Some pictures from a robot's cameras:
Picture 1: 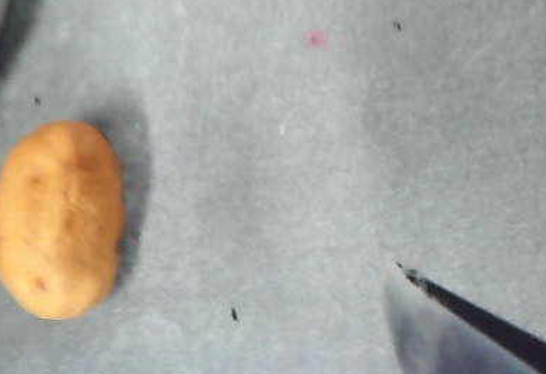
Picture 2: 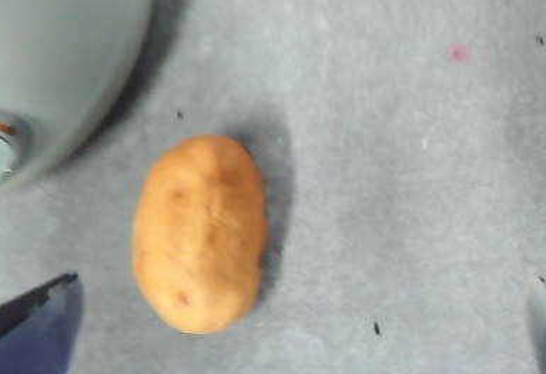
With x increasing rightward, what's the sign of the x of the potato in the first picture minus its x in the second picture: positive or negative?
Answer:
negative
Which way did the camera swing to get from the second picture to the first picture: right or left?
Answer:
right
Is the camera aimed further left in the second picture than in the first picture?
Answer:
yes
